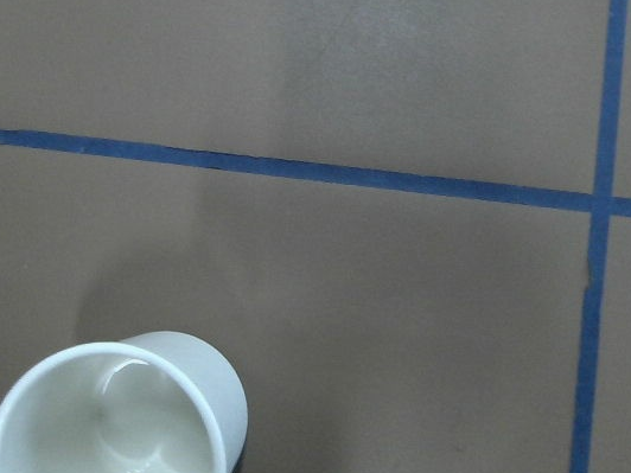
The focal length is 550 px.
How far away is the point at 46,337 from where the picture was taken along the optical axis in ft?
0.99

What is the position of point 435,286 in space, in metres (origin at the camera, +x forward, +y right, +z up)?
(0.299, 0.065, -0.027)

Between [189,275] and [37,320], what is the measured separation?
0.09 meters

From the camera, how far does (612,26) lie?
304 millimetres

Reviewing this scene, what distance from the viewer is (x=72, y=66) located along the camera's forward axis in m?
0.31

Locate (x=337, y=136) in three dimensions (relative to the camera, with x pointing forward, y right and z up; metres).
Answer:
(0.305, 0.012, 0.055)

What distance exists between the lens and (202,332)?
0.30 m

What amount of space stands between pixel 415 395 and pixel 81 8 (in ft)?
0.94

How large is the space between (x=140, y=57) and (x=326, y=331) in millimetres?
187

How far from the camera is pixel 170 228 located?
304 mm

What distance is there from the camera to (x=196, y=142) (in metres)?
0.31

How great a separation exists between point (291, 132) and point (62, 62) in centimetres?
13.8

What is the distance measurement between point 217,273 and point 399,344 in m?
0.11

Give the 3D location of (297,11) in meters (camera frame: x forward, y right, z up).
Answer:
(0.309, -0.010, 0.128)

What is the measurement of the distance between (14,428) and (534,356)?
254mm

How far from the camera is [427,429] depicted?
0.29 metres

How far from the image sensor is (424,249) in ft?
0.98

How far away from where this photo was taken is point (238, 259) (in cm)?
30.2
